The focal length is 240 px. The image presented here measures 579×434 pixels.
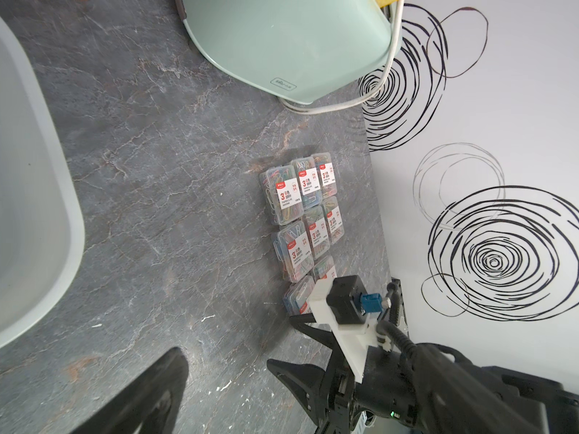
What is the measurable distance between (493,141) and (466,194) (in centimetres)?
11.9

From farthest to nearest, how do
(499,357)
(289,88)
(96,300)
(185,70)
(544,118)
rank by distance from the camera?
(499,357)
(544,118)
(289,88)
(185,70)
(96,300)

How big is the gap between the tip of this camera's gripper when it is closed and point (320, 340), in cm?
24.2

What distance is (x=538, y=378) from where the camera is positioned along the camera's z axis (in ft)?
0.649

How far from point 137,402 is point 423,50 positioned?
2.438 ft

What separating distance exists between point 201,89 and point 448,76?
568 mm

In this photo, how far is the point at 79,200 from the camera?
18.4 cm

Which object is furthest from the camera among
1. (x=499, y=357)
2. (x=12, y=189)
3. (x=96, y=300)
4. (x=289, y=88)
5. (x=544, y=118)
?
(x=499, y=357)

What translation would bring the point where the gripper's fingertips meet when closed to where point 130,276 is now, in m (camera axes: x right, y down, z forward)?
(-0.133, -0.006, 0.109)

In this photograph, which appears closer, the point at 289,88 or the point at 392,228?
the point at 289,88

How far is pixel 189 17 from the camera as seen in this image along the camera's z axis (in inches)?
9.29

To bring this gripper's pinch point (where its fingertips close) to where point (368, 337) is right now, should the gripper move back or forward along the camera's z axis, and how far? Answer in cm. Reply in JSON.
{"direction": "forward", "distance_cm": 14.0}

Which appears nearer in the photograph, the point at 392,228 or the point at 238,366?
the point at 238,366

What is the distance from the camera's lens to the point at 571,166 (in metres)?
0.459

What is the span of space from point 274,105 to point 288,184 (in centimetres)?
11.7

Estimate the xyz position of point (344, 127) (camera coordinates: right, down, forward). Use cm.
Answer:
(12.3, -18.4, 53.2)

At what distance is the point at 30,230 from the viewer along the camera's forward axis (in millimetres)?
157

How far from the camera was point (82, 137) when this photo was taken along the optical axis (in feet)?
0.618

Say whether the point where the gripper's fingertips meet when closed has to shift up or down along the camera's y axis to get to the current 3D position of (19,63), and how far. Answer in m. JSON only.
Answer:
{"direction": "up", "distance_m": 0.119}

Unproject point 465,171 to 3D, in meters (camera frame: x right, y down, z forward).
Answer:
(0.424, -0.103, 0.565)

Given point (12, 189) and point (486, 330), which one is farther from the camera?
point (486, 330)

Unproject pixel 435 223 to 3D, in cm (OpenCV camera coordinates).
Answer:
(39.0, 1.6, 62.7)

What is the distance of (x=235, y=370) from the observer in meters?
0.269

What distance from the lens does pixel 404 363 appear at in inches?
8.89

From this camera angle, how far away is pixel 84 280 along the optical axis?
0.596 feet

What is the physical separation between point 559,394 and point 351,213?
14.62 inches

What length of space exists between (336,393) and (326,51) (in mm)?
324
